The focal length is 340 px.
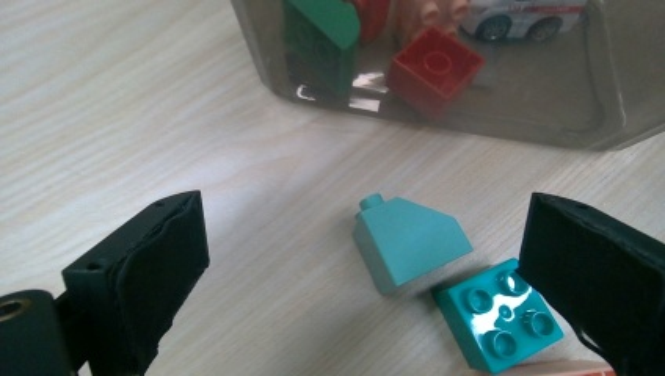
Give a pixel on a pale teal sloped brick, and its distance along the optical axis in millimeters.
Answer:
(408,240), 121 millimeters

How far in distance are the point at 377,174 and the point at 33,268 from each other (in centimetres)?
15.5

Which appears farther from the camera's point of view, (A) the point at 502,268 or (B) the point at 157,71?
(B) the point at 157,71

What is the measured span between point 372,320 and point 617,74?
19.8 centimetres

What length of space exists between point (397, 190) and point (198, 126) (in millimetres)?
104

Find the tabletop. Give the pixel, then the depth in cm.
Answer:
[157,118], 17.3 cm

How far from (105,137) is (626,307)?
0.204m

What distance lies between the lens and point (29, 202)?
0.154 metres

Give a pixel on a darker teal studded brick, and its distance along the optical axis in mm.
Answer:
(496, 312), 124 mm

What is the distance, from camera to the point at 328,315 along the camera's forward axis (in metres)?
0.140

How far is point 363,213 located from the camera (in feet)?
0.408

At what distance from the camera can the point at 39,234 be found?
149mm

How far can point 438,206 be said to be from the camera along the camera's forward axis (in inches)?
6.29

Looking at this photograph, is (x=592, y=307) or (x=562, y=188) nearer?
(x=592, y=307)

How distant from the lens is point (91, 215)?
0.501 feet

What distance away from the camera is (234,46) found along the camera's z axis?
0.630 ft

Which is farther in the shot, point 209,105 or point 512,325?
point 209,105

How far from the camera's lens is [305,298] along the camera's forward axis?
142 mm

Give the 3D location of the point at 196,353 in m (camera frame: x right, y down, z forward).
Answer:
(-0.053, 0.065, 0.133)

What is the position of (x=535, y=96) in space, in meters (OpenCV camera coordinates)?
(0.109, -0.049, 0.181)

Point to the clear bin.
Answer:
[565,118]
